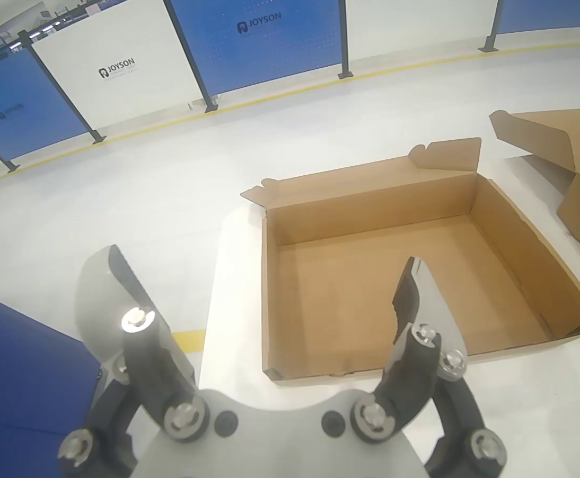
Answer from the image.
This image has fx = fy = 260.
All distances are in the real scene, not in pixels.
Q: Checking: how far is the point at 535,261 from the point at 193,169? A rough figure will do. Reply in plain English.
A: The distance is about 2.3 m.
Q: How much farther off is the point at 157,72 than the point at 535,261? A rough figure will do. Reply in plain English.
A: Something like 2.4 m.
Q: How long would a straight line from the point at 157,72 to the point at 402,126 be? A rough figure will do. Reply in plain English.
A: That's roughly 2.6 m.
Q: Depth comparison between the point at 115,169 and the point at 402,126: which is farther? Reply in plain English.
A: The point at 115,169 is further.
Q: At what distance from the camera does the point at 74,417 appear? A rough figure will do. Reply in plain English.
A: Around 0.8 m.
